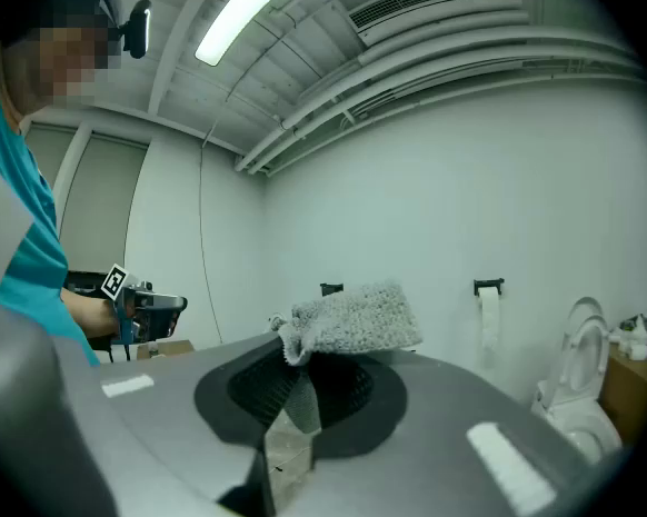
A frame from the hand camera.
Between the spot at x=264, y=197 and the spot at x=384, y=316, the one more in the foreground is the spot at x=384, y=316.
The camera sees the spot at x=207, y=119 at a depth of 125.0 cm.
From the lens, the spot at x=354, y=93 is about 98.4 cm away.
